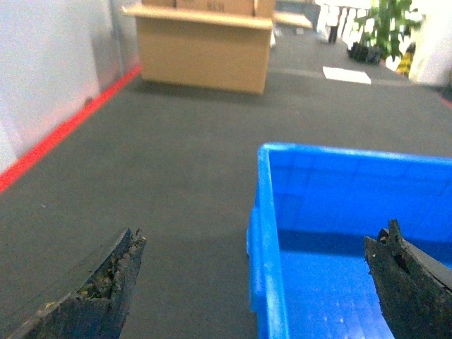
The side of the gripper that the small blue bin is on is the right.
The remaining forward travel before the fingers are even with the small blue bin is 28.1 centimetres.
